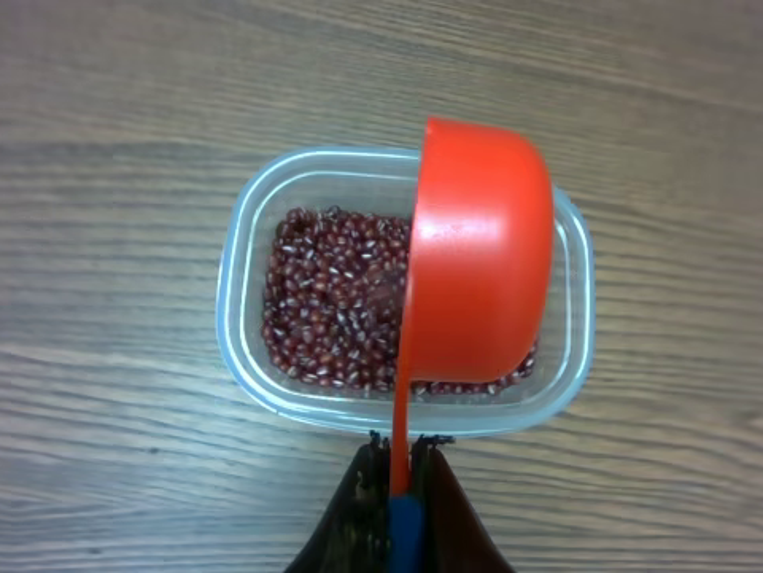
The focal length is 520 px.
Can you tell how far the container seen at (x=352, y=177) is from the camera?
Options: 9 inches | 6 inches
9 inches
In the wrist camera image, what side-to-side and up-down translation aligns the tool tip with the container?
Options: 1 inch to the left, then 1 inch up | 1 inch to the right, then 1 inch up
1 inch to the left, then 1 inch up
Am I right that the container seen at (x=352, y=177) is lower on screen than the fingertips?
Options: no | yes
no
